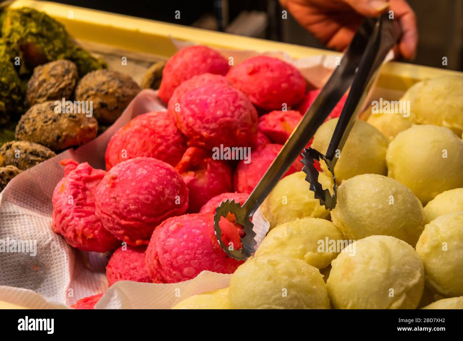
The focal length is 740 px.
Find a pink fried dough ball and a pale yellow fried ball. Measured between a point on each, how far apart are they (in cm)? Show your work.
Pink fried dough ball: at (190, 248), depth ≈ 49.8 cm
Pale yellow fried ball: at (277, 285), depth ≈ 43.1 cm
Difference across the image ≈ 5.7 cm
Depth difference = 49.8 - 43.1 = 6.7 cm
Distance = √(difference across the image² + depth difference²) = √(5.7² + 6.7²) = 8.8 cm
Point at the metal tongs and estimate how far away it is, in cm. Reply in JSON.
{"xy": [314, 118], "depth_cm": 56.8}
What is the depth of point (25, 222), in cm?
54.9
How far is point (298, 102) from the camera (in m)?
0.65
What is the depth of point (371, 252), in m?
0.44
